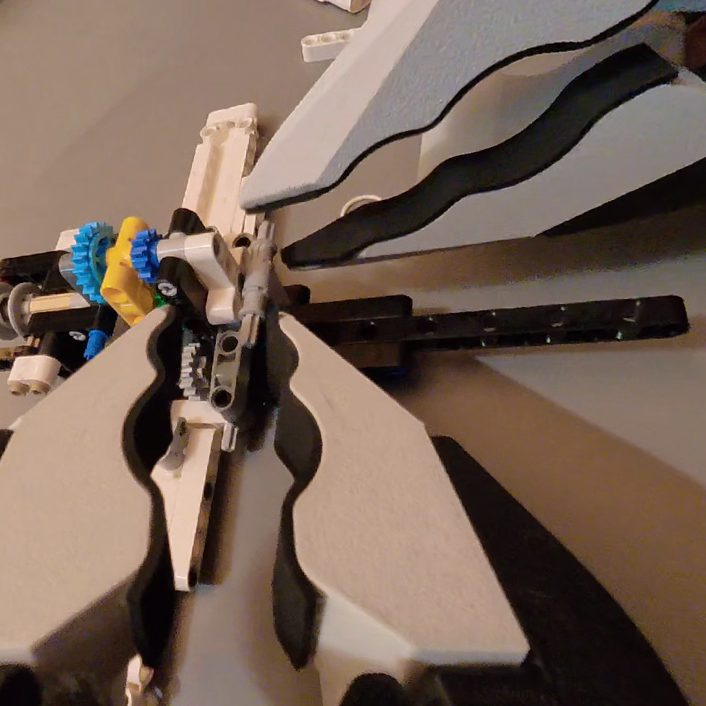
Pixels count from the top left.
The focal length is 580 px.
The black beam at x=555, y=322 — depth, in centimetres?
Estimated at 17.0 centimetres.
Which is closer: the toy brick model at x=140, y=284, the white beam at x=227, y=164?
The toy brick model, by the look of it.
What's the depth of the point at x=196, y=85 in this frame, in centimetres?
Around 27.0 centimetres.
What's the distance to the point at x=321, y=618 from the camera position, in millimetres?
The camera is 70 millimetres from the point at x=321, y=618.
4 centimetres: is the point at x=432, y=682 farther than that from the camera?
yes
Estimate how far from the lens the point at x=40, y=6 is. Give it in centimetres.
Roughly 32.3 centimetres.
